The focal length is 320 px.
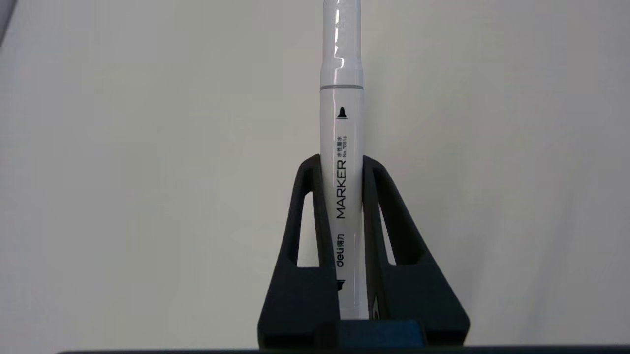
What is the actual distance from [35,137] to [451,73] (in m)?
0.320

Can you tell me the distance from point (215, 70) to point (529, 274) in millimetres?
256

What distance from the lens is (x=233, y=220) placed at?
0.227 m

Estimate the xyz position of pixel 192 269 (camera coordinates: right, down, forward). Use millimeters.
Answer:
(-92, 64, 229)

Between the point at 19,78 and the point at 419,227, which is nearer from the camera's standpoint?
the point at 419,227

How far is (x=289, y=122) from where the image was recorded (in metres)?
0.225

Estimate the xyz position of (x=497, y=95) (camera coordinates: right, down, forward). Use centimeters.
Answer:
(11.7, -5.7, 20.8)

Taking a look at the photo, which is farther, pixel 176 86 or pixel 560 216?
pixel 176 86

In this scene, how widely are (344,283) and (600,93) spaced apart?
20.8 cm

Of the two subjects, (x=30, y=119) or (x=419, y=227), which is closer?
(x=419, y=227)

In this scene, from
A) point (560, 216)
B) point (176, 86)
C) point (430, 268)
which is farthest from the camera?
point (176, 86)

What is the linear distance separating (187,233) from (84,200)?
0.089 meters

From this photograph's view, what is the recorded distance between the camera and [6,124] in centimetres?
25.5

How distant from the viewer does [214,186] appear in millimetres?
230

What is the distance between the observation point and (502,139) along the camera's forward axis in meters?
0.206

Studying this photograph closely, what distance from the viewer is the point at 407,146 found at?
0.214 meters

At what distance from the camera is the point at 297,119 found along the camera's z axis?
0.225 m

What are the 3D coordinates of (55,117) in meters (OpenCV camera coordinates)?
(-0.210, -0.051, 0.250)

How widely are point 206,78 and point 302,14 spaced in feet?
0.276

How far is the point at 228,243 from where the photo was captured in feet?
0.743

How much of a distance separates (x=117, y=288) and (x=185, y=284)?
2.16 inches

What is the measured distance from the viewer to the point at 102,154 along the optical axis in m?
0.243

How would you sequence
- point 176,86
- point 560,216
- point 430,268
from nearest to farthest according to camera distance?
point 430,268, point 560,216, point 176,86
